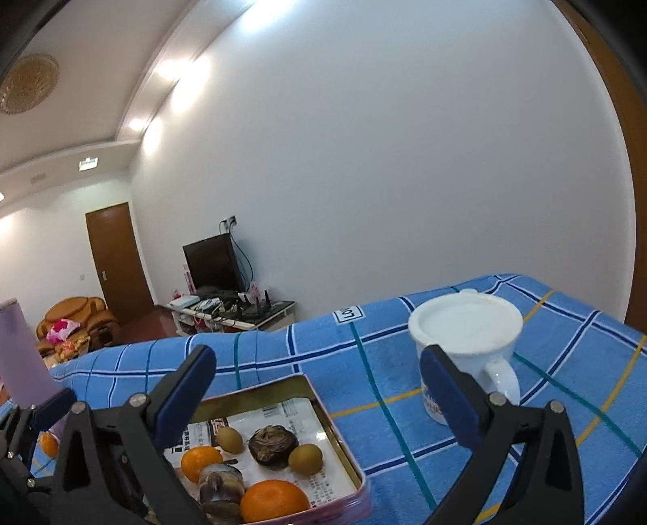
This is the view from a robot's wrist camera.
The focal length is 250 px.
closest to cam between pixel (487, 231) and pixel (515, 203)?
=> pixel (515, 203)
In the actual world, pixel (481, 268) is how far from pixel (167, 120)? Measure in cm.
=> 320.8
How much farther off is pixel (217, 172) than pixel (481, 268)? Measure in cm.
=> 84.0
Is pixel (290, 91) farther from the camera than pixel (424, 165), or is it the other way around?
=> pixel (290, 91)
